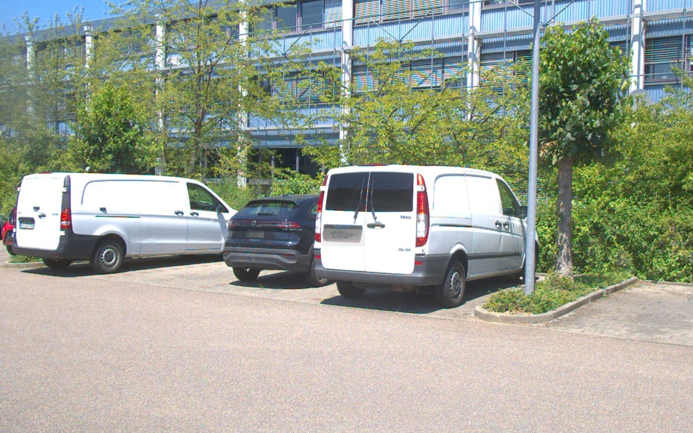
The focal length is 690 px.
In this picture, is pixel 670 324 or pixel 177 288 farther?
pixel 177 288

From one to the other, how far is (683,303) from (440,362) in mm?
5102

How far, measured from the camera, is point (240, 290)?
445 inches

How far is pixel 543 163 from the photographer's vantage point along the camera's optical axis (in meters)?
10.2

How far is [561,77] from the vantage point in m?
9.80

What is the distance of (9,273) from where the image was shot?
45.7 ft

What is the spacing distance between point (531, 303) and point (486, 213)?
2.12 m

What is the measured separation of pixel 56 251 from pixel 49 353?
650 centimetres

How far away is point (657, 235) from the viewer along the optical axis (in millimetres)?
12514

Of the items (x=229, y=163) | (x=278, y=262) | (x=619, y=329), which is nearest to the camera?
(x=619, y=329)

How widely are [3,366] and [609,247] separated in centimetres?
1046

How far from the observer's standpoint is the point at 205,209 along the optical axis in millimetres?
15564

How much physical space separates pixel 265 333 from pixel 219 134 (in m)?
22.5

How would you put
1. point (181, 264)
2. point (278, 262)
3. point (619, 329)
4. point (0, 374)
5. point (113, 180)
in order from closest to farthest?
point (0, 374), point (619, 329), point (278, 262), point (113, 180), point (181, 264)

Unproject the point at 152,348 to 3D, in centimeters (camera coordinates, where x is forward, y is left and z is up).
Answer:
(718, 199, -129)

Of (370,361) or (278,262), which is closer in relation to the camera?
(370,361)

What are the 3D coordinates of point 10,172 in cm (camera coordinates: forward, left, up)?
(3141, 1501, 188)

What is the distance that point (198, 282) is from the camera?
1230 centimetres

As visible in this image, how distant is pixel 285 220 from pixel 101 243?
14.3 feet

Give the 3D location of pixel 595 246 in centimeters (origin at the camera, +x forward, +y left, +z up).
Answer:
(1291, -469, -55)

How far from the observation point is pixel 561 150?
10024mm

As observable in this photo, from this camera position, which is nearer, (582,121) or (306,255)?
(582,121)

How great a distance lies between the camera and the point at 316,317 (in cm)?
883
